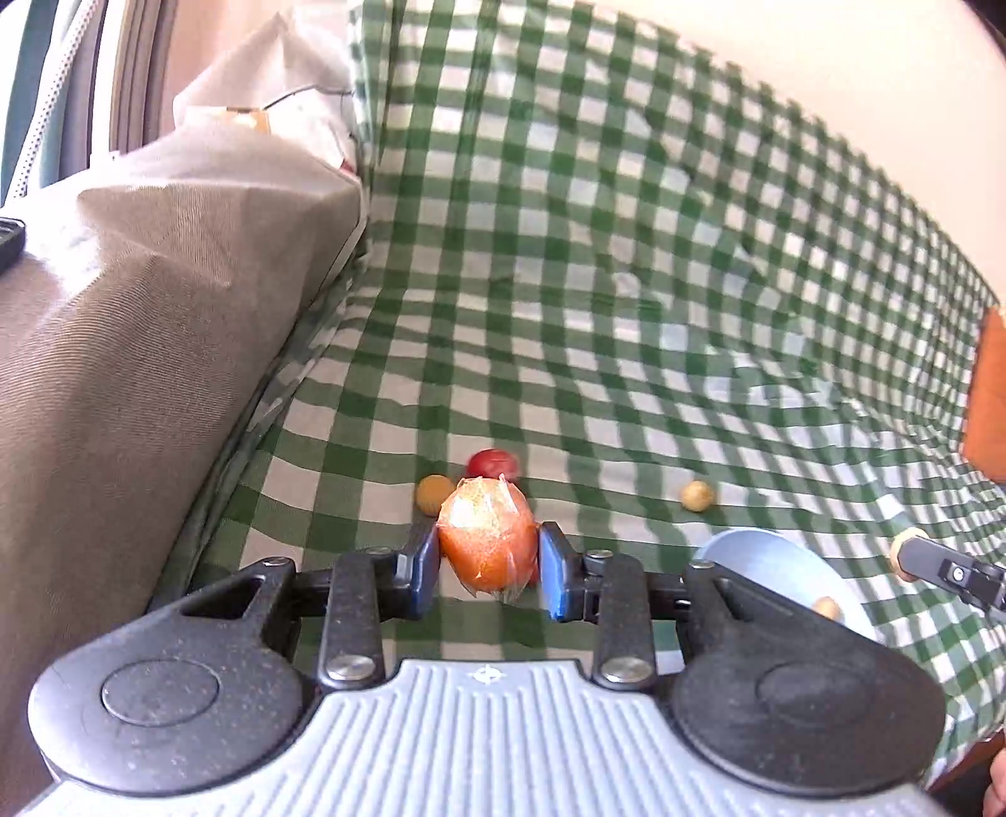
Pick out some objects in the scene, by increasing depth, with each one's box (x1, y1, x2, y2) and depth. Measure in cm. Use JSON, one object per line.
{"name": "orange object", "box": [437, 477, 538, 598], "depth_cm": 14.0}
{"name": "red ball", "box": [466, 448, 521, 482], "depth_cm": 31.2}
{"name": "light blue plate", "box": [694, 529, 878, 641], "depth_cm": 31.7}
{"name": "green checkered cloth", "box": [196, 0, 1006, 775], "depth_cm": 53.9}

